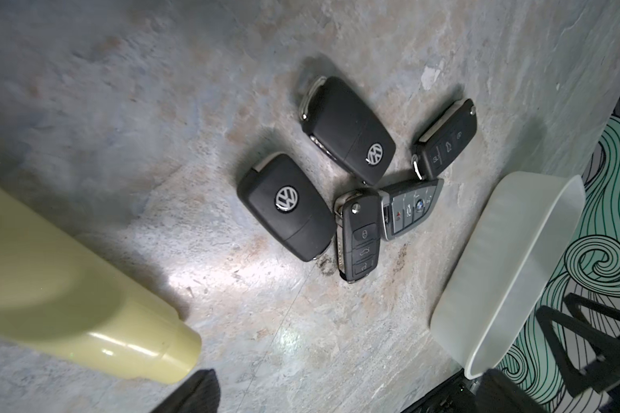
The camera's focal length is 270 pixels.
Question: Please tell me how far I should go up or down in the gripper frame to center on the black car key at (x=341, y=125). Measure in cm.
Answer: 6.9 up

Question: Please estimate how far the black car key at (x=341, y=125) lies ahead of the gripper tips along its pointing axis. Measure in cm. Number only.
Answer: 9.0

